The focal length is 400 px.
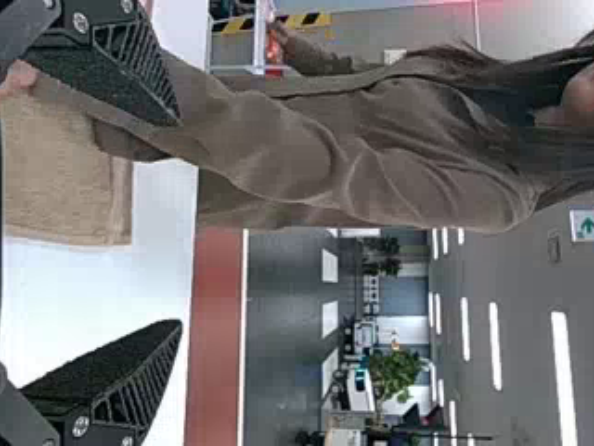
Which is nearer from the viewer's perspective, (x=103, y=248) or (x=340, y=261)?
(x=103, y=248)

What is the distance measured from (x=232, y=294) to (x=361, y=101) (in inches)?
101.21

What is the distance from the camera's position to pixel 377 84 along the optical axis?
63.9cm

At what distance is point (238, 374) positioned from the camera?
10.139ft

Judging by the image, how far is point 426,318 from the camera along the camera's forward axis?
14211mm

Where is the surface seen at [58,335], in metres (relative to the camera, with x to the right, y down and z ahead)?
(-0.210, 0.100, 0.380)

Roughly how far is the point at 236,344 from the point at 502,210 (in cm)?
278.6

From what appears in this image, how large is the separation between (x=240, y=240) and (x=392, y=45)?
179.1 centimetres

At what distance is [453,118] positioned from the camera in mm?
566

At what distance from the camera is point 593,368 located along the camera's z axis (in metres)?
2.97

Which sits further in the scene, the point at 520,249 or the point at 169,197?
the point at 520,249

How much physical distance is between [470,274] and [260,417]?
5627 mm

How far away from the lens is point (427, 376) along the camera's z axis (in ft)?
42.49

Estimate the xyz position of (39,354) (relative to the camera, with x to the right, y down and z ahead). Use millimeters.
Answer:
(-215, 110, 361)

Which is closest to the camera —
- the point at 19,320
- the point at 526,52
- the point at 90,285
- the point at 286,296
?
the point at 19,320

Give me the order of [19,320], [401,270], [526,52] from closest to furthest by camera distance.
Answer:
[19,320], [526,52], [401,270]

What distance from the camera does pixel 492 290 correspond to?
19.775ft

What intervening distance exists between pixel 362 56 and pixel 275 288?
252.3cm

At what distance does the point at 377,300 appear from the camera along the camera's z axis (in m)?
14.71

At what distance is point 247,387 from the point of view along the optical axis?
325.9cm

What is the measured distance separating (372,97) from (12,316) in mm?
518

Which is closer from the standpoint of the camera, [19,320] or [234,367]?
[19,320]

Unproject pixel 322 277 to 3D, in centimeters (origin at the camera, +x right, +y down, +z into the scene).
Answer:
(43.3, 91.0, 670.6)
